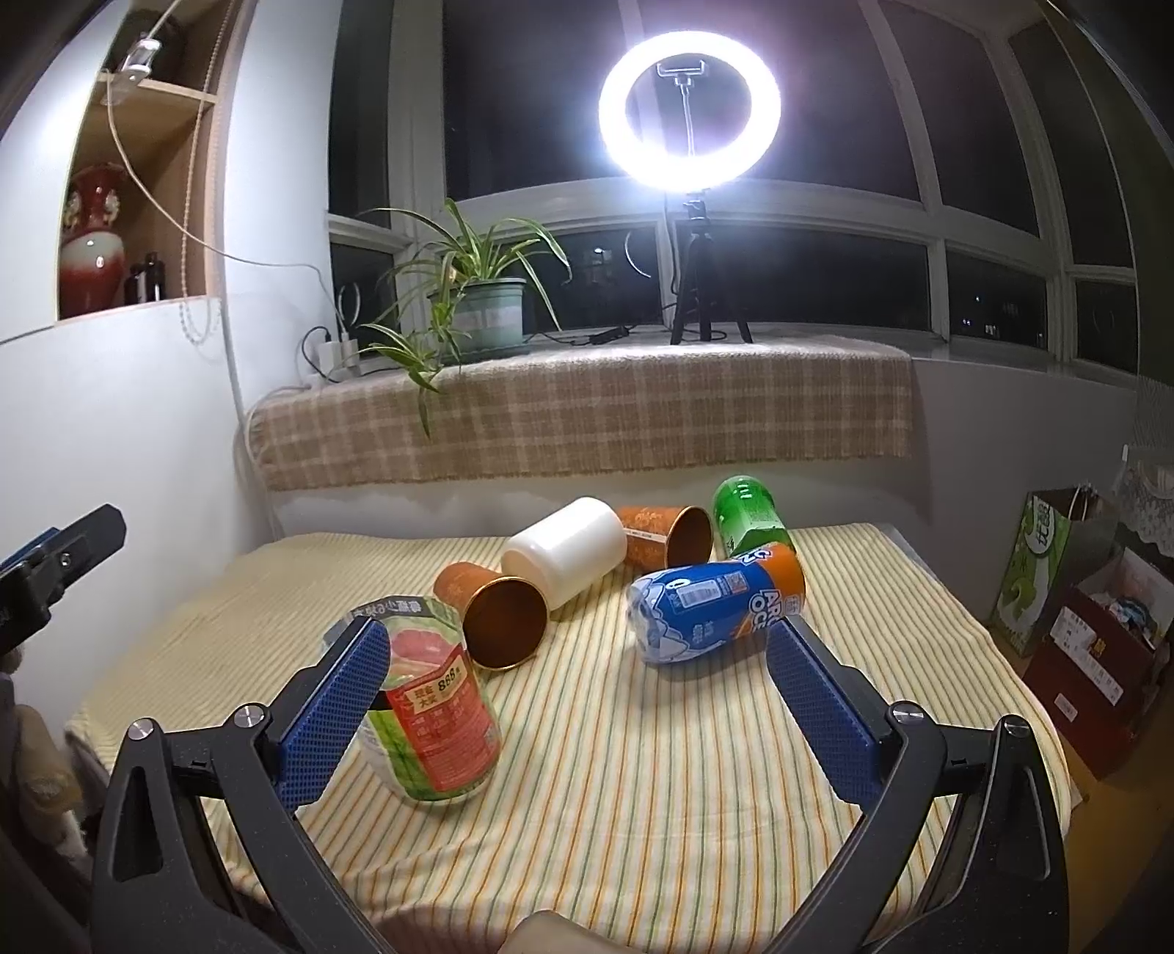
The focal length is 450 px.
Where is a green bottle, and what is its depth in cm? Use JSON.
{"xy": [743, 505], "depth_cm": 40.9}
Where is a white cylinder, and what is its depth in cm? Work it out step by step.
Position in the image: (572, 548)
Edges: (543, 519), (589, 585)
Apparent size = √((589 - 543)² + (585 - 519)²) = 80 px
Actual size ≈ 6.8 cm
Distance from the camera = focal length × actual size / apparent size = 450 × 6.8 / 80 = 38.2 cm
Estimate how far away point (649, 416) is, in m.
0.491
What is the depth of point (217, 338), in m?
0.505
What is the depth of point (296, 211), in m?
0.623
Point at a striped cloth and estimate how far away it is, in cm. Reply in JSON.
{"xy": [666, 806], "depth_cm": 19.3}
